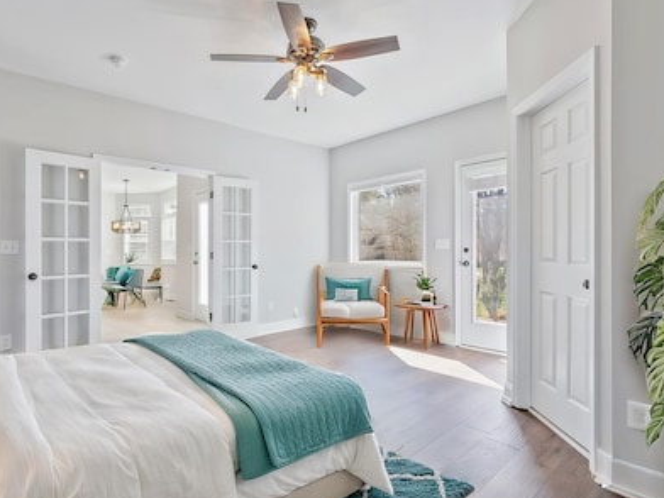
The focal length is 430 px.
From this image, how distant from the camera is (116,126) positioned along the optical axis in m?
4.09

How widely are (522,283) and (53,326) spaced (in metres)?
3.91

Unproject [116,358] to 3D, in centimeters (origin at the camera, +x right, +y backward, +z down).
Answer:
(-115, -214, 58)

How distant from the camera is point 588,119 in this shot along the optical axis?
241cm

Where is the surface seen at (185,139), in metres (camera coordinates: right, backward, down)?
(-1.69, -4.69, -1.24)

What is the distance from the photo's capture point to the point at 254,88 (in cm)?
400

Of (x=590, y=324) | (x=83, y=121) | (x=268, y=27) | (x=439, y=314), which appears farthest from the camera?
(x=439, y=314)

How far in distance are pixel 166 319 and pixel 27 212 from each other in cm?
331

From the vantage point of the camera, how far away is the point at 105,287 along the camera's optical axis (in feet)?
24.1

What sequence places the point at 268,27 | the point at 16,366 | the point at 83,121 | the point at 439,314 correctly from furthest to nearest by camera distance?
the point at 439,314 > the point at 83,121 > the point at 268,27 > the point at 16,366

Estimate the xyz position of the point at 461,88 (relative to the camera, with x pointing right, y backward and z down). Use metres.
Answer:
(1.23, -4.30, -1.57)

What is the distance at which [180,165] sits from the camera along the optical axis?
464cm

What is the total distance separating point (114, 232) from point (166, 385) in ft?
27.1

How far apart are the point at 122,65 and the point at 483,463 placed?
377 cm

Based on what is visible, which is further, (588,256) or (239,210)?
(239,210)

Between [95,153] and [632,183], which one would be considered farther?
[95,153]

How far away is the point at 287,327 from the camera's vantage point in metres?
5.79

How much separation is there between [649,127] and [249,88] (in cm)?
309

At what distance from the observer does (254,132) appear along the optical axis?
17.7ft

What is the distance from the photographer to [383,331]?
5.37 m

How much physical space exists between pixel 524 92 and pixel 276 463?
9.14 feet

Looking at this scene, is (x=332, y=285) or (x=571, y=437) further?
(x=332, y=285)

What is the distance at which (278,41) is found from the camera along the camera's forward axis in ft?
10.2
